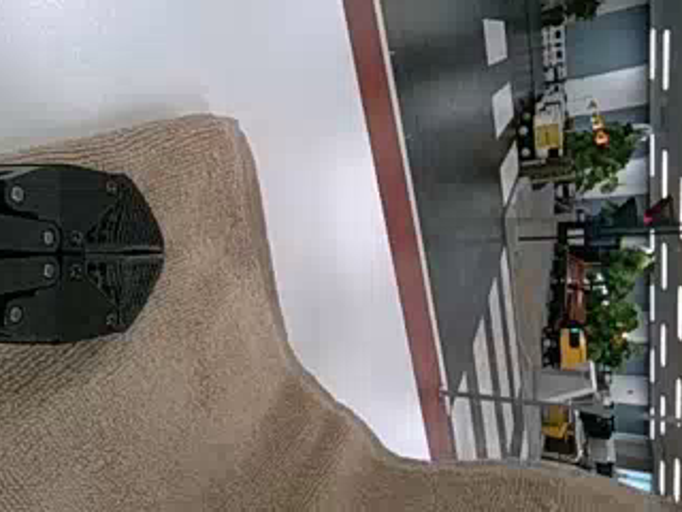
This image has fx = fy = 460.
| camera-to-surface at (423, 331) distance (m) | 3.0 |
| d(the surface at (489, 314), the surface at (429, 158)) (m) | 2.0 |
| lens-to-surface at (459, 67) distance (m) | 3.8 |
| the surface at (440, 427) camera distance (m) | 3.2 |
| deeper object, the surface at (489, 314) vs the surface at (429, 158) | surface at (489, 314) |
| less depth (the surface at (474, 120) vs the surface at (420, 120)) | surface at (420, 120) |
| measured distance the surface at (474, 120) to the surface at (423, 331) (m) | 2.2 |
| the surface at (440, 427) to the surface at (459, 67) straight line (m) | 2.8 |
